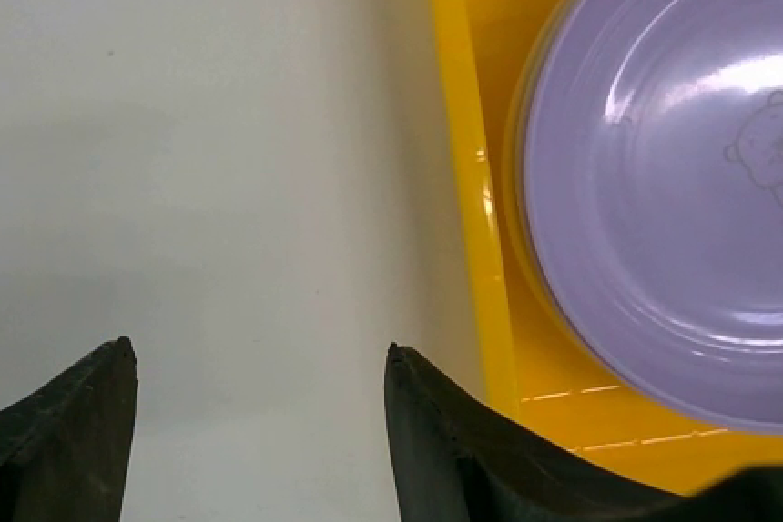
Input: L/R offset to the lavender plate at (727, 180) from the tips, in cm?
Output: right by 16.1 cm
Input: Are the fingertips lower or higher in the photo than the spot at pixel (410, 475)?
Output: higher
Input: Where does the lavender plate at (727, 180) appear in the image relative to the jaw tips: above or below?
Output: above
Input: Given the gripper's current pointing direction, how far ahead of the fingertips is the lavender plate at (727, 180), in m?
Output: 0.104 m
